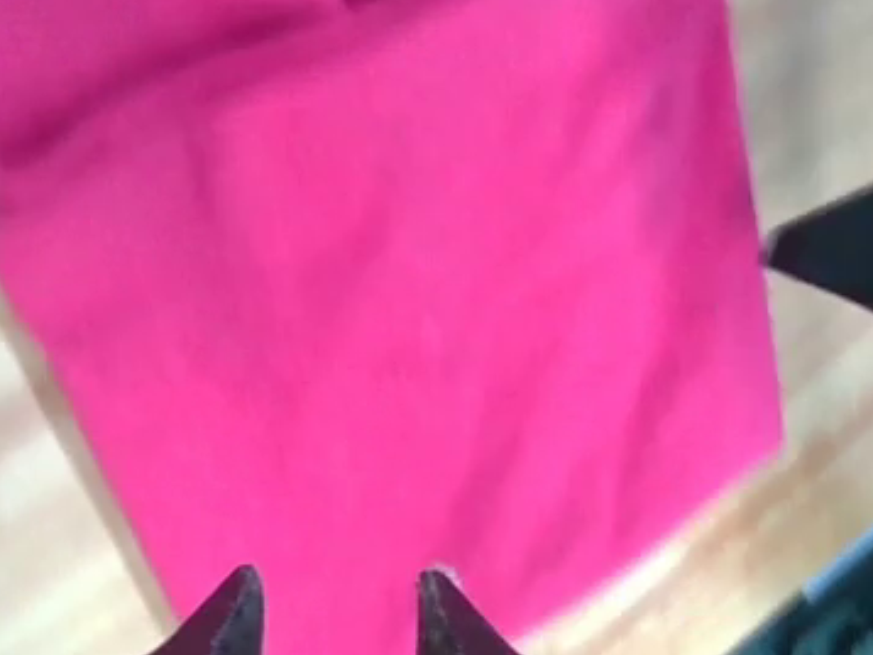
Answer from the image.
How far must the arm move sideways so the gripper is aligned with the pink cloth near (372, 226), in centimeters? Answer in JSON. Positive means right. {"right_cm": 0.8}
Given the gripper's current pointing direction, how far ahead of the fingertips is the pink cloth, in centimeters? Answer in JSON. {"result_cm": 13.1}
